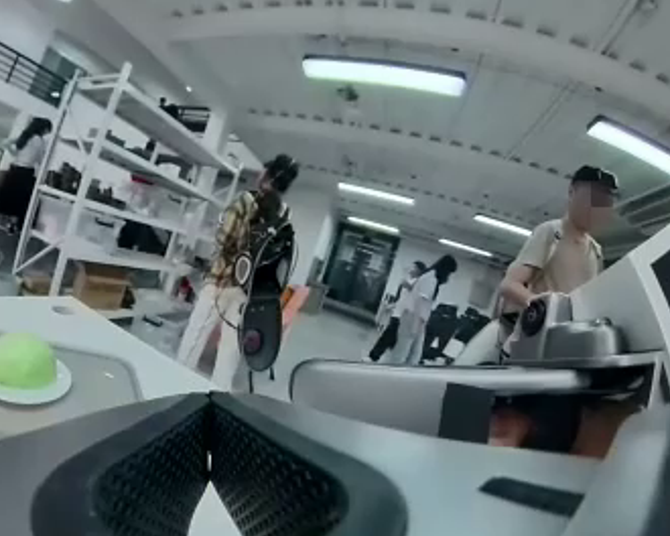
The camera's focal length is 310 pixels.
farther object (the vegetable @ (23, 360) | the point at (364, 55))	the point at (364, 55)
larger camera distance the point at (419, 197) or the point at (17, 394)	the point at (419, 197)
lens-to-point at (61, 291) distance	1.69 m
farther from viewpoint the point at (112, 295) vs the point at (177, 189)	the point at (177, 189)
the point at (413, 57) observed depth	2.27 m
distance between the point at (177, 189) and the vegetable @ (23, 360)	2.68 m
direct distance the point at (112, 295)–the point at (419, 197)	4.81 m
